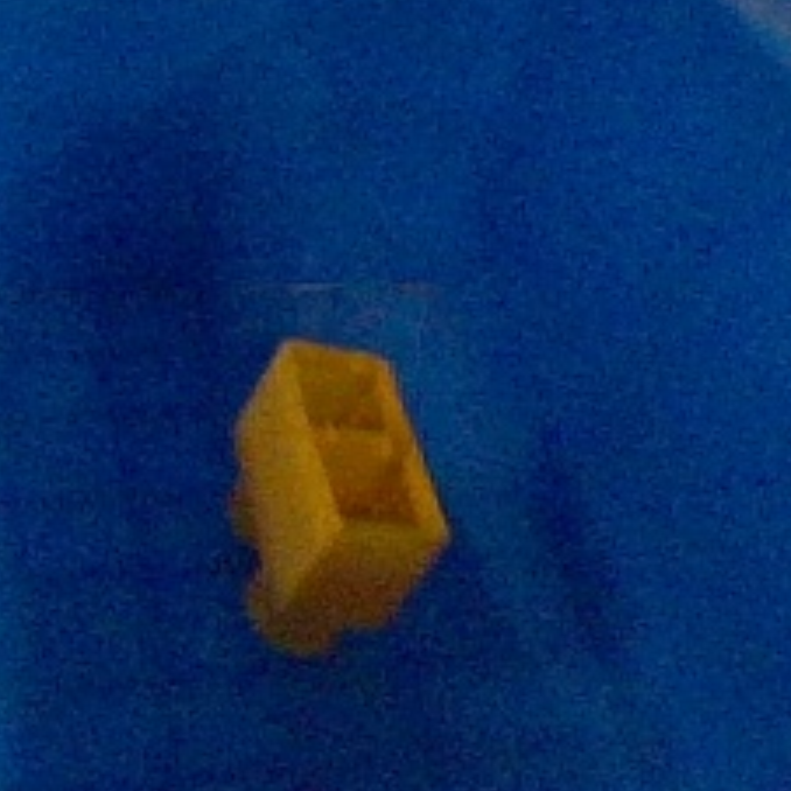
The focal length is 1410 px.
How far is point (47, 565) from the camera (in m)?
0.39
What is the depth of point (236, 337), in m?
0.47
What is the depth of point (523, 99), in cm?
43.1
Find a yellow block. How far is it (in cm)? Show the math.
Location: (334, 505)
Edges: (313, 345), (356, 628)
Span in the image = sqrt((356 - 313)^2 + (628 - 345)^2) = 286 px
Actual span: about 7.3 cm
Depth = focal length * actual span / span in the image = 1410 * 7.3 / 286 = 36.0 cm
